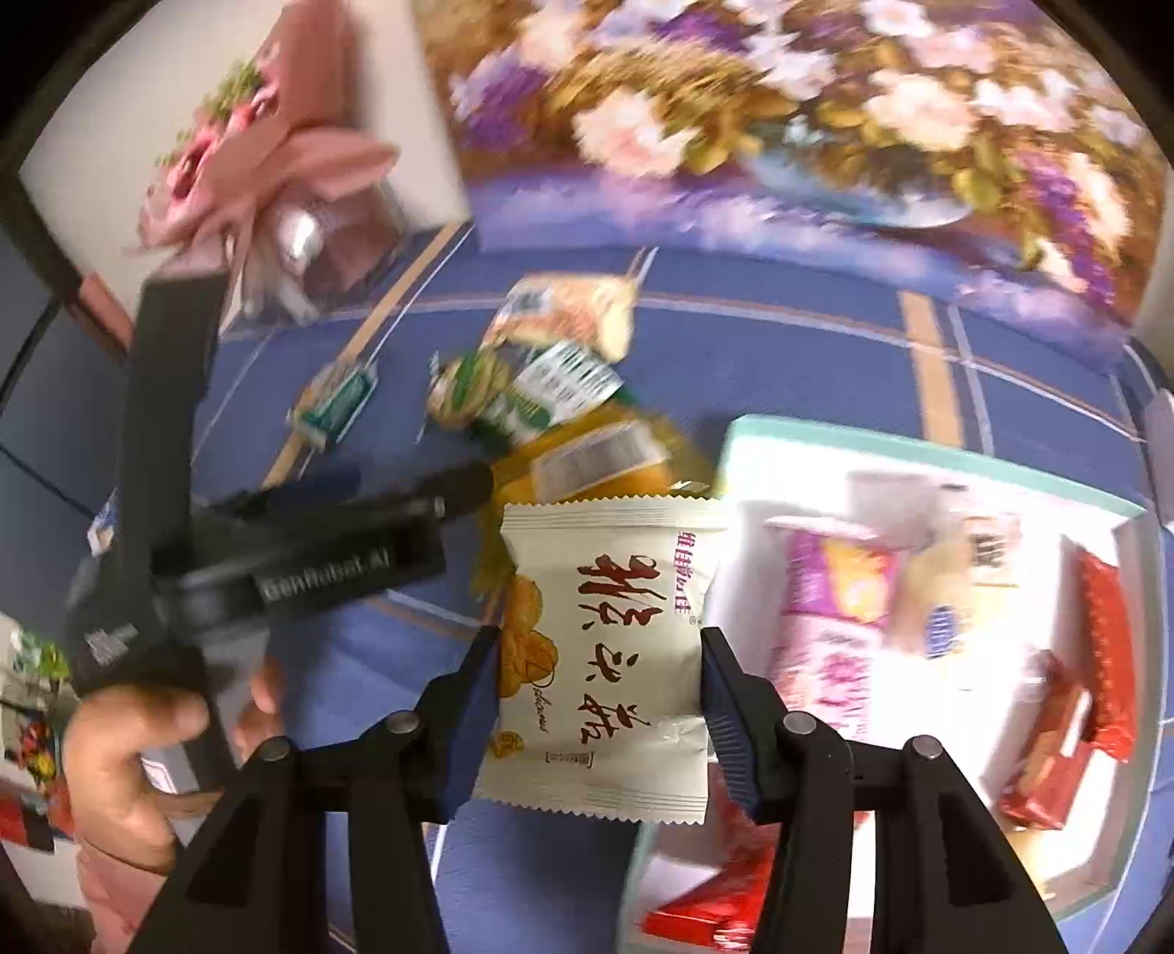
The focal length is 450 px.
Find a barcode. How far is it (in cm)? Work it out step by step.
Position in the image: (601, 455)
Endpoints: (533, 482), (652, 437)
Apparent span = √((652 − 533)² + (482 − 437)²) = 127 px
True span ≈ 5.1 cm
Distance from the camera = focal length × true span ÷ apparent span = 450 × 5.1 ÷ 127 = 18.1 cm
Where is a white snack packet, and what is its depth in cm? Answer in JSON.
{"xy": [601, 726], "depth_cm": 10.3}
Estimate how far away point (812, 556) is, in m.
0.149
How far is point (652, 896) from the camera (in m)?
0.133
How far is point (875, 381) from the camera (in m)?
0.215
